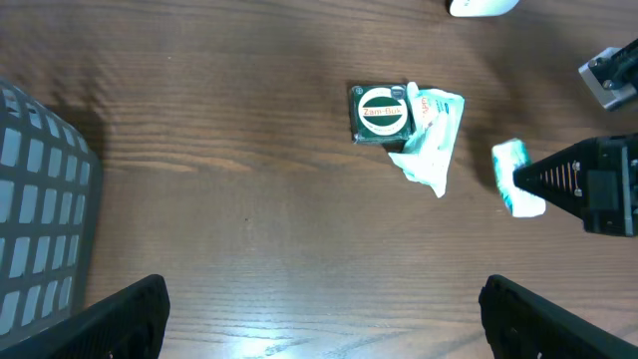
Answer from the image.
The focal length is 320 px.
### What's the camera depth reading for the spot at pixel <585, 255>? Use cm.
38 cm

### What is the distance between the camera and the spot at pixel <583, 185>? Use cm.
24 cm

### How far off is the spot at pixel <243, 208> from whoever took this picture? Use cm.
36 cm

### Tell me whether the spot at pixel <622, 39> is closer to the camera than the spot at pixel <342, 195>. Yes or no?
no

### Could you work out the distance between the spot at pixel <243, 208> and the spot at pixel <342, 195>? Use cm.
11 cm

### Say the depth of the spot at pixel <323, 210>. Use cm.
36 cm

### How far back from the lens is the spot at pixel <624, 252>? Use cm.
39 cm

### Estimate how far the spot at pixel <622, 39> lies from the spot at pixel <323, 210> in the physical scene. Use cm.
47 cm

